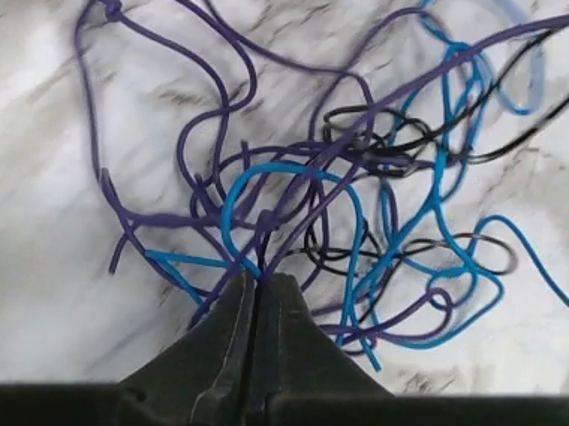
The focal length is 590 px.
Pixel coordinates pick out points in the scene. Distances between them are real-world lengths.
- the point at x=321, y=263 to the point at x=518, y=148 dist: 81 mm.
- the point at x=96, y=33 range from camera: 158 mm.
- 3D dist the point at x=428, y=184 to the point at x=96, y=33: 112 mm.
- the point at x=154, y=56 vs the point at x=518, y=148 farther: The point at x=518, y=148.
- farther from viewpoint the point at x=307, y=377 vs the point at x=349, y=3: The point at x=349, y=3.
- distance the point at x=349, y=3 to the point at x=154, y=56: 61 mm.
- depth reading for the point at x=428, y=184: 195 mm.
- viewer distance to the point at x=321, y=263: 188 mm.
